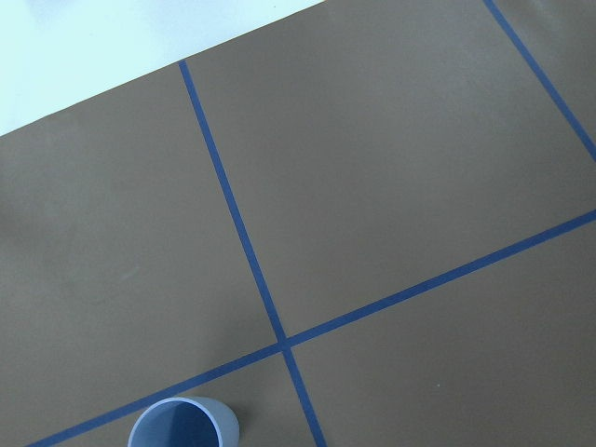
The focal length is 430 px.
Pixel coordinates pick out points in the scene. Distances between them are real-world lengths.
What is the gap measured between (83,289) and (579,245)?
1.809ft

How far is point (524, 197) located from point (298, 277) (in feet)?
0.864

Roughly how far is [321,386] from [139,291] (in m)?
0.231

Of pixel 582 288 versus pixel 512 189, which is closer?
pixel 582 288

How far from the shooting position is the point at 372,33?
1.832 ft

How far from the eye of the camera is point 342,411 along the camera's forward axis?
43.5cm

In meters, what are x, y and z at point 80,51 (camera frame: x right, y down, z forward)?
(-0.367, -0.294, 0.727)

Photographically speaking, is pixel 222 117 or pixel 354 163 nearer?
pixel 354 163

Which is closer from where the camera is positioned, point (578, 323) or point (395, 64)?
point (578, 323)

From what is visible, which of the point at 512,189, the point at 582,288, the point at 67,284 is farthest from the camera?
the point at 67,284

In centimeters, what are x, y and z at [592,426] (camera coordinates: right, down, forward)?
(27.8, 18.9, 40.5)

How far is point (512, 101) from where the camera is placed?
50.8 centimetres

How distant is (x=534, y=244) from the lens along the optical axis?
459mm

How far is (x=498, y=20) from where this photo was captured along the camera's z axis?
0.542 metres

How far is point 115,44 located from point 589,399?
0.812 meters

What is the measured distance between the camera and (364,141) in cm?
51.7

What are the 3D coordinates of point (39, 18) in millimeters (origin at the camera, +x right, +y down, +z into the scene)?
(-450, -362, 749)

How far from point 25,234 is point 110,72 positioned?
312 mm

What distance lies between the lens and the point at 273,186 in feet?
1.688

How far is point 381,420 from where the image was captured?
0.428 metres

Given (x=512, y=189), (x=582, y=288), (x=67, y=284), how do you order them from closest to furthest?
1. (x=582, y=288)
2. (x=512, y=189)
3. (x=67, y=284)

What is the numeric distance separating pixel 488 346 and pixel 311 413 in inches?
7.50

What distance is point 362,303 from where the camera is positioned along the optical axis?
0.463 metres
